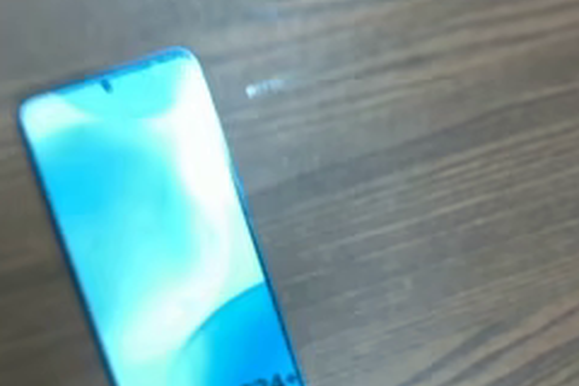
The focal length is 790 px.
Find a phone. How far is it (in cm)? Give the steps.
Pixel: (119, 131)
Endpoints: (75, 284), (250, 224)
Size in pixels = sqrt((250 - 75)^2 + (284 - 224)^2) = 185 px
True size ≈ 7.5 cm
Distance from the camera = focal length * true size / size in pixels = 790 * 7.5 / 185 = 32.0 cm
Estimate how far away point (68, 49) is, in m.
0.32
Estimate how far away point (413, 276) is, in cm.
34.6
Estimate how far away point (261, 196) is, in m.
0.33
